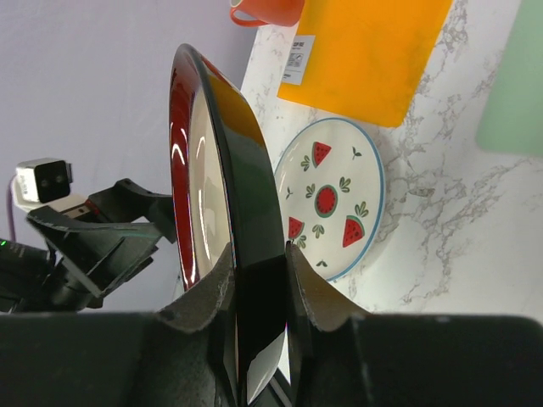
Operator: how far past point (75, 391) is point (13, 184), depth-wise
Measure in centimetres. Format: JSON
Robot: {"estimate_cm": 30.1}
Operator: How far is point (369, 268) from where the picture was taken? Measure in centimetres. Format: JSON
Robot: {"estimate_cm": 35.9}
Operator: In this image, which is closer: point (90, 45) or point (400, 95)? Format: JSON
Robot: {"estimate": "point (400, 95)"}
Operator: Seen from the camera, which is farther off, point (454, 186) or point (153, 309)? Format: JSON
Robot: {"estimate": "point (153, 309)"}
